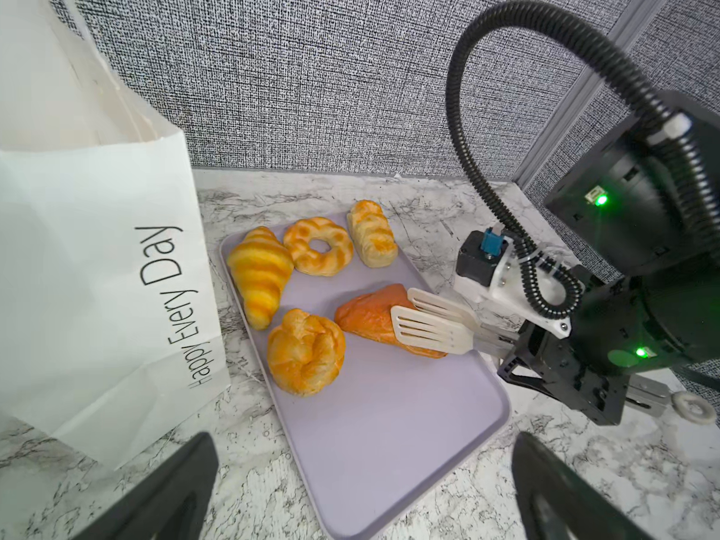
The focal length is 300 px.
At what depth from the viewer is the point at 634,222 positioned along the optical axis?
0.151 metres

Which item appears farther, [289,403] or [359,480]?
[289,403]

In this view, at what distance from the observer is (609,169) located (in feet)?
0.487

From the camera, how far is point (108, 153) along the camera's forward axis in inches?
4.80

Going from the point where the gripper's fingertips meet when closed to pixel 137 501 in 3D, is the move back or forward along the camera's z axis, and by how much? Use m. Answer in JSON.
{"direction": "back", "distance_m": 0.031}

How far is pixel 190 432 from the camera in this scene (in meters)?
0.294

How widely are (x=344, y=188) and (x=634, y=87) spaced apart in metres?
0.488

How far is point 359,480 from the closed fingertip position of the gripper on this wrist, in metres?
0.254

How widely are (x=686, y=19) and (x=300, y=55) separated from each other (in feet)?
2.171

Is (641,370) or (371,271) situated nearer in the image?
(641,370)

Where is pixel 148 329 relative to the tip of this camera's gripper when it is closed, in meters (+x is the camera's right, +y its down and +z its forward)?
(-0.135, -0.017, 0.100)

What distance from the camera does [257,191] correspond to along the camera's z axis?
1.727ft

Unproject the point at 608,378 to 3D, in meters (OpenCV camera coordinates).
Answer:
(0.176, 0.072, 0.212)

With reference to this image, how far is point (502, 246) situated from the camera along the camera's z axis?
23.3cm

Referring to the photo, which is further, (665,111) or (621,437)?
(621,437)

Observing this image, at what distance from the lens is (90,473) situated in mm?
258

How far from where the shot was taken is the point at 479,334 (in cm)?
30.3

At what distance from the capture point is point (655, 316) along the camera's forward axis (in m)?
0.174

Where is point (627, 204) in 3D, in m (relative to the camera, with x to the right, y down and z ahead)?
(0.132, -0.030, 0.149)

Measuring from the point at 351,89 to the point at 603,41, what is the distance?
484 mm

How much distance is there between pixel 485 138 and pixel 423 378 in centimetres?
57.1

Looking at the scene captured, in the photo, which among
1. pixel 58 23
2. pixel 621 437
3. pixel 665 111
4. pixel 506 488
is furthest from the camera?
pixel 621 437

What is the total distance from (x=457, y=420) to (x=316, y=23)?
1.845ft

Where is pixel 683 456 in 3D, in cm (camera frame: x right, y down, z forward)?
(44.9, 24.3, 41.0)

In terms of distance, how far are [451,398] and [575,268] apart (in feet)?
0.687

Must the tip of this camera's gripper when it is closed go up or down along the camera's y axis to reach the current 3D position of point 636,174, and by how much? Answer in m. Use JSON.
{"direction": "up", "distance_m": 0.095}

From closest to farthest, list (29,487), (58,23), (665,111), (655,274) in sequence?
(665,111)
(655,274)
(58,23)
(29,487)
